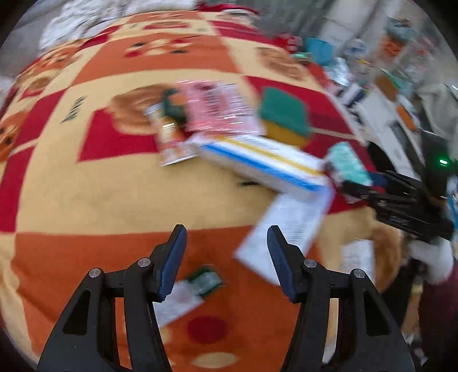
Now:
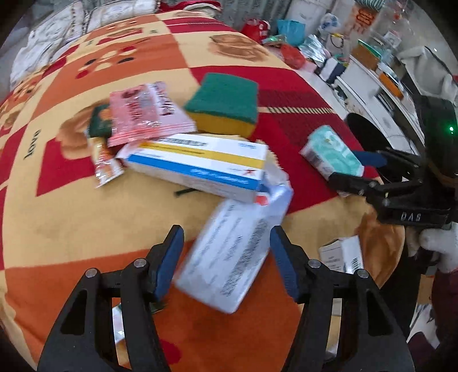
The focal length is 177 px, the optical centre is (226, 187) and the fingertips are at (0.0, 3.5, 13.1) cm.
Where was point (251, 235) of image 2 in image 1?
[298, 227]
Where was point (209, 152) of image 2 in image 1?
[278, 156]
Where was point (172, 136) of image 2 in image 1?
[244, 135]
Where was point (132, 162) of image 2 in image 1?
[207, 149]
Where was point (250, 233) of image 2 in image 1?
[298, 225]
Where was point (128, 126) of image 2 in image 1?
[205, 117]
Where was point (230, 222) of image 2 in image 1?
[284, 214]
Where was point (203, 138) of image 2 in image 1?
[271, 142]
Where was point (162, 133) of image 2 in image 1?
[236, 131]
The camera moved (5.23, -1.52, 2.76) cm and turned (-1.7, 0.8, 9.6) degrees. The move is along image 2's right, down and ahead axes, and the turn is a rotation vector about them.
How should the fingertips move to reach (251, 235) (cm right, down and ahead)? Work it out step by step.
Match in image 1: (298, 227)
Lens distortion: too large to triangulate
Depth by eye ≈ 12.4 cm
Right of the camera = (x - centre x) * depth / focal length = (251 - 226) * 12.4 / 177 = 1.8 cm
Down from the camera = (y - centre y) * depth / focal length = (235 - 187) * 12.4 / 177 = 3.4 cm
From the fingertips = (right, down, depth) - fingertips = (1.8, 3.4, 12.4) - (0.0, 3.5, 13.1) = (1.8, -0.1, -0.7) cm
Between the fingers? yes
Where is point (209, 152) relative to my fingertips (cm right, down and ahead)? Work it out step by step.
Match in image 1: (278, 156)
Lens distortion: small
Corrected for the turn = (278, 156) rotated by (1.7, -0.8, -9.6) degrees = (269, 143)
Disparity in x = 269 - 209 = 60 px
Pixels from centre = 269 - 226 = 43 px
Depth = (focal length * move right - pixels from centre * move ahead) / disparity = (177 * 5.23 - 43 * 2.76) / 60 = (925.71 - 118.68) / 60 = 807.03 / 60 = 13.5 cm
Right of the camera = (x - centre x) * depth / focal length = (209 - 226) * 13.5 / 177 = -1.3 cm
Down from the camera = (y - centre y) * depth / focal length = (152 - 187) * 13.5 / 177 = -2.7 cm
From the fingertips = (right, down, depth) - fingertips = (-1.3, -2.7, 13.5) - (0.0, 3.5, 13.1) = (-1.3, -6.2, 0.4) cm
Between the fingers? no
